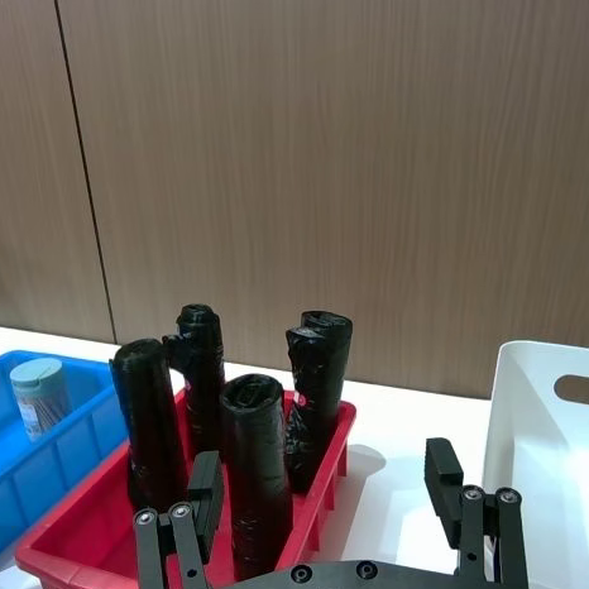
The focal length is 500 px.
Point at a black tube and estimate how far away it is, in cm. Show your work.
Pixel: (156, 480)
Endpoints: (128, 429), (175, 422)
Size in pixels = sqrt((175 - 128)**2 + (429 - 422)**2) = 48 px
True size ~ 3.5 cm
Distance = focal length * true size / size in pixels = 500 * 3.5 / 48 = 36.5 cm
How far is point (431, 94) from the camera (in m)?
0.512
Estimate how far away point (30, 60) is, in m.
0.636
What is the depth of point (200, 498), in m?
0.143
